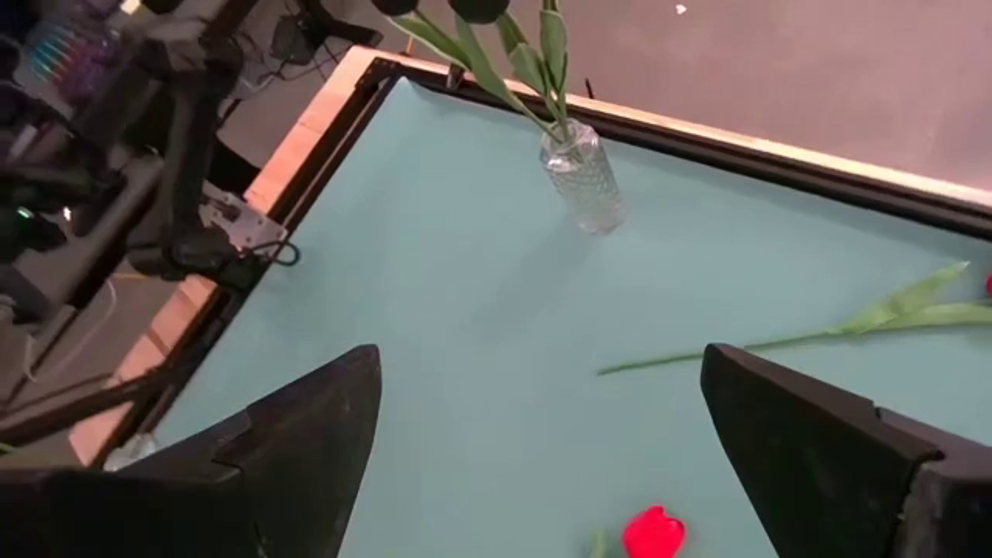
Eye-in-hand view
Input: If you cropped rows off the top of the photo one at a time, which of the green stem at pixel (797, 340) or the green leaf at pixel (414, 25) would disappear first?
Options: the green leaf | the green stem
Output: the green leaf
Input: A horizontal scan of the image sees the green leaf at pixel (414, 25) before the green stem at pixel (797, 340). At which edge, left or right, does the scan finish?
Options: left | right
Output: right
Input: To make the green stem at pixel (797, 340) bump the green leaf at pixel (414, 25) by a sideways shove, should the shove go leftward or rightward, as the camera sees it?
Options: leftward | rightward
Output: leftward
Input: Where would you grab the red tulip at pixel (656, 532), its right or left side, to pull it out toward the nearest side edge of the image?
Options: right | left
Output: right
